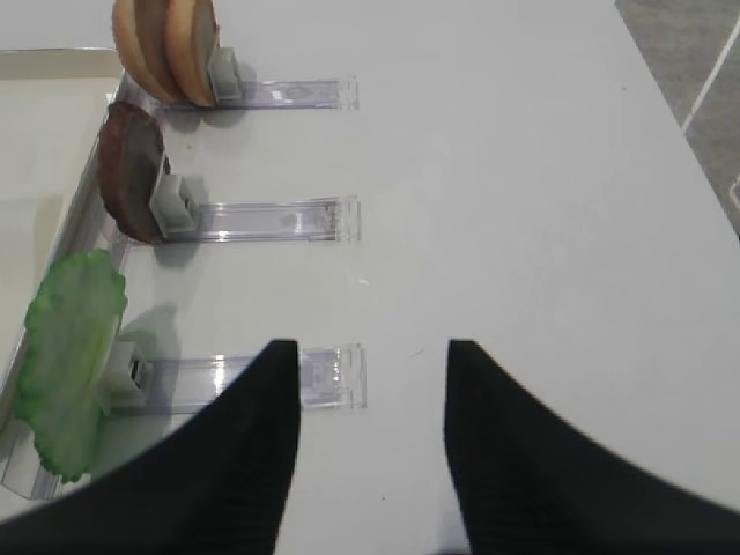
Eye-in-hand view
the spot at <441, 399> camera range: 33.7 centimetres
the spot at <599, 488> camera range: 6.5 centimetres
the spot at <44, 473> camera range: 31.4 centimetres
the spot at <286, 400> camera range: 10.4 centimetres
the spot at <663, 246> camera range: 40.3 centimetres
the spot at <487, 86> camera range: 51.4 centimetres
